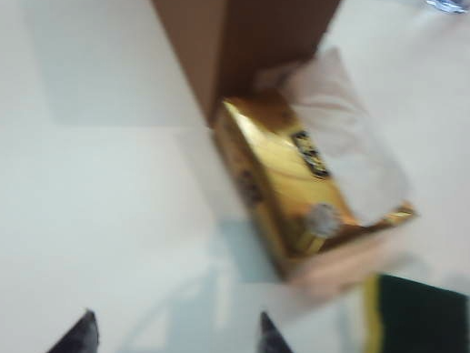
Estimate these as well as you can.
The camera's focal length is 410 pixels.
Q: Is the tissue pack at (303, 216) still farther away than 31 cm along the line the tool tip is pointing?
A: No.
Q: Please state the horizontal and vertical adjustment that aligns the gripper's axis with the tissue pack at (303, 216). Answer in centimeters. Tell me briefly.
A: Move the gripper 6.6 cm right and 8.8 cm down.
